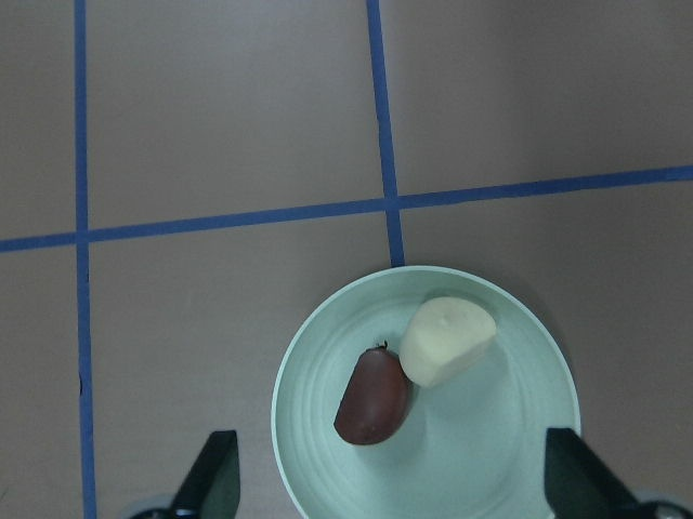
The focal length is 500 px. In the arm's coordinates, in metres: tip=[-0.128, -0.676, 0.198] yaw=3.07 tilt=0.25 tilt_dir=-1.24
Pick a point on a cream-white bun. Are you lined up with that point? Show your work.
Cream-white bun: pixel (448, 342)
Spot straight below the gripper: (395, 382)
Error right in the picture: about 0.033 m
Error up in the picture: about 0.024 m
Picture right, in the arm's axes = (cos(yaw), sin(yaw)) = (cos(3.07), sin(3.07)) = (-0.997, 0.072)
Picture up, in the arm's axes = (-sin(yaw), cos(yaw)) = (-0.072, -0.997)
Move = error right * picture right + error up * picture up = 0.033 * (-0.997, 0.072) + 0.024 * (-0.072, -0.997) = (-0.035, -0.022) m
Goal = tip + move = (-0.128, -0.676) + (-0.035, -0.022) = (-0.163, -0.698) m
Length of the move = sqrt((-0.035)^2 + (-0.022)^2) = 0.041 m
Lined up (within 0.02 m)? 0.041 >= 0.02, so no
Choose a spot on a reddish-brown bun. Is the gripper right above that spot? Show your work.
Reddish-brown bun: pixel (371, 395)
Spot straight below the gripper: (395, 382)
Error right in the picture: about -0.014 m
Error up in the picture: about -0.008 m
Picture right, in the arm's axes = (cos(yaw), sin(yaw)) = (cos(3.07), sin(3.07)) = (-0.997, 0.072)
Picture up, in the arm's axes = (-sin(yaw), cos(yaw)) = (-0.072, -0.997)
Move = error right * picture right + error up * picture up = -0.014 * (-0.997, 0.072) + (-0.008) * (-0.072, -0.997) = (0.015, 0.007) m
Goal = tip + move = (-0.128, -0.676) + (0.015, 0.007) = (-0.113, -0.669) m
Length of the move = sqrt(0.015^2 + 0.007^2) = 0.017 m
Lined up (within 0.02 m)? 0.017 < 0.02, so yes
